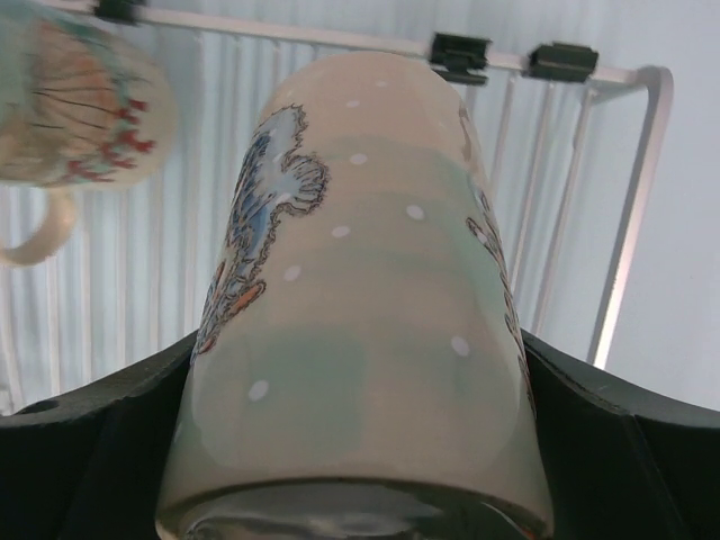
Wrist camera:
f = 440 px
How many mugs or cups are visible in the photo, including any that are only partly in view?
There are two mugs or cups visible in the photo.

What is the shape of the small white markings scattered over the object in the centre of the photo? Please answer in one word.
Oval

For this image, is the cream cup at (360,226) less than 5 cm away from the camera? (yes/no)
no

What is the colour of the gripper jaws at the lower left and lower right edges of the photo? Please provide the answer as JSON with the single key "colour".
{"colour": "black"}

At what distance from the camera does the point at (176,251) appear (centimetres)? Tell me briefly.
Measured from the camera, the point at (176,251) is 33.1 cm away.

